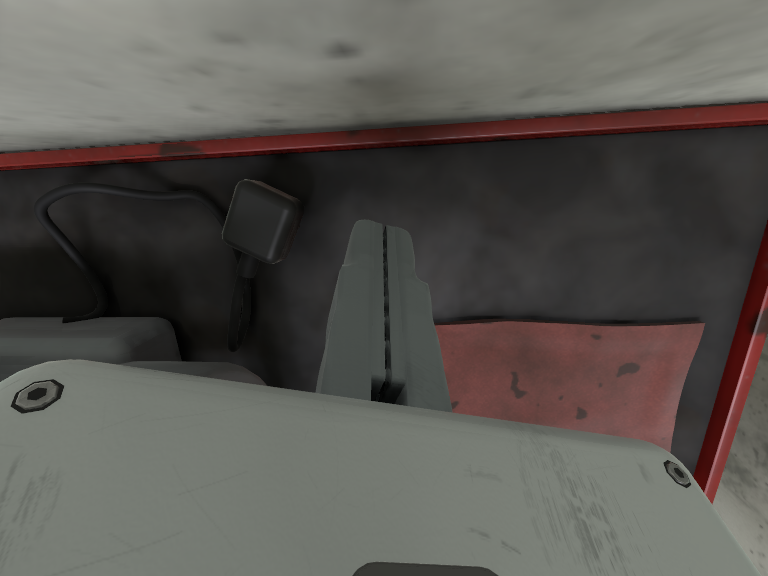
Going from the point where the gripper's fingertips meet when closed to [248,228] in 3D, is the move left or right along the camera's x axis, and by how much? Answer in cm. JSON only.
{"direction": "left", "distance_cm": 7.2}

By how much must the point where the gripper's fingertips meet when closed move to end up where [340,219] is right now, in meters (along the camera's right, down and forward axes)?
(-0.026, -0.017, 0.070)

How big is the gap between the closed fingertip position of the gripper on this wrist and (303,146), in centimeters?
8.9

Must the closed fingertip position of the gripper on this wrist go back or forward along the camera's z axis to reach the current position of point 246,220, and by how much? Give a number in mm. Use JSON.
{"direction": "forward", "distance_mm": 33}

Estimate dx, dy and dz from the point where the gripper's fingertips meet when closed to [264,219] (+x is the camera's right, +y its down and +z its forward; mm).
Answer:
(-63, -9, 32)

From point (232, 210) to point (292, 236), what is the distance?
34 millimetres

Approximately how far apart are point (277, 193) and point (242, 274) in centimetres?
5.3

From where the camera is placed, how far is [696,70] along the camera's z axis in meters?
0.12

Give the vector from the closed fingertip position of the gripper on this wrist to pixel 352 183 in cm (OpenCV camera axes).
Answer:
(-1.7, -3.9, 6.3)

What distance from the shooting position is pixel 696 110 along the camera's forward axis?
0.17m

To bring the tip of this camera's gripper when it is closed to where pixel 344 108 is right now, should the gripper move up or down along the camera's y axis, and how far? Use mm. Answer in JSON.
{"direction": "up", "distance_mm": 55}

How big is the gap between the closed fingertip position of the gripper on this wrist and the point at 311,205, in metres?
0.09

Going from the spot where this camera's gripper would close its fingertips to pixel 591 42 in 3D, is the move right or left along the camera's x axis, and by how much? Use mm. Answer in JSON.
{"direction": "right", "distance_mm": 62}

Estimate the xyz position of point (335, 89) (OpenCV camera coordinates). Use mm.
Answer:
(-19, -76, 122)

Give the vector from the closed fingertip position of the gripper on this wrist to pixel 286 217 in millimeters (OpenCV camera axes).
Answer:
(-50, -10, 31)

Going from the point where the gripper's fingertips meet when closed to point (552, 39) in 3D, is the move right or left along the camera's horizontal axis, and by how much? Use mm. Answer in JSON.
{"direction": "right", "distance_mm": 50}

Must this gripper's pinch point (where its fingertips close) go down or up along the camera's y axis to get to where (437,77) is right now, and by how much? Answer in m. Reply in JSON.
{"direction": "up", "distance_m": 0.047}

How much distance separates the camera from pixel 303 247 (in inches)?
8.73

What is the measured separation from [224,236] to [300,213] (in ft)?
0.14

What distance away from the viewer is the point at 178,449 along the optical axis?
0.122 feet
